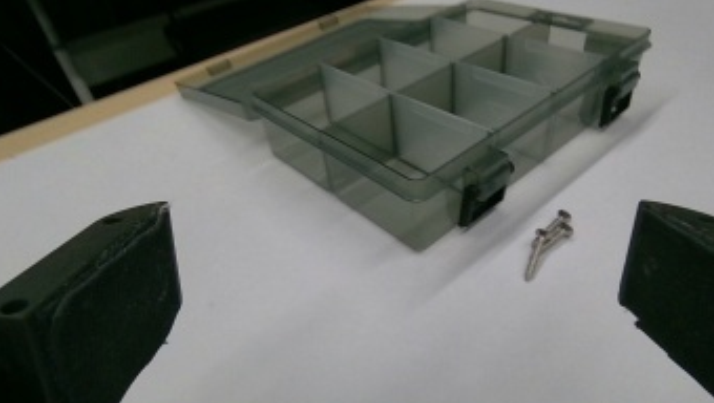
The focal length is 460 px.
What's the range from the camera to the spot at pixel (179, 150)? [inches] 11.8 inches
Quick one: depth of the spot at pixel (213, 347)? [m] 0.176 meters
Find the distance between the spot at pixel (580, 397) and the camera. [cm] 14.4 centimeters
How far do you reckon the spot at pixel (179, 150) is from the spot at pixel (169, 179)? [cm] 3.3 centimeters
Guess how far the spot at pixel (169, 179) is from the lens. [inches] 10.8 inches
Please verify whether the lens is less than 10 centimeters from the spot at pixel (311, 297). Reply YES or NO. NO
